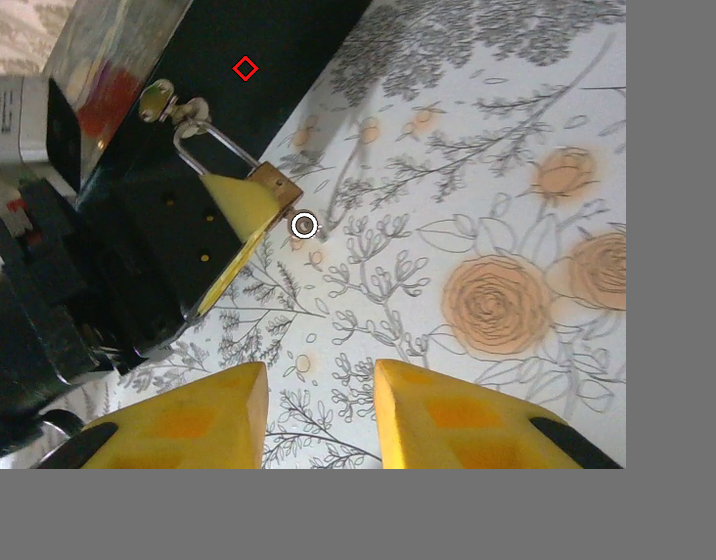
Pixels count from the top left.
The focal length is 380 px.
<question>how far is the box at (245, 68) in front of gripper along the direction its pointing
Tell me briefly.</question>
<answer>Roughly 15.3 cm.</answer>
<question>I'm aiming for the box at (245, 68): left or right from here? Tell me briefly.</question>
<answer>My answer: left.</answer>
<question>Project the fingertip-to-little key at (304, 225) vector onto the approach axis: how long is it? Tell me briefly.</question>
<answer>Roughly 11.5 cm.</answer>
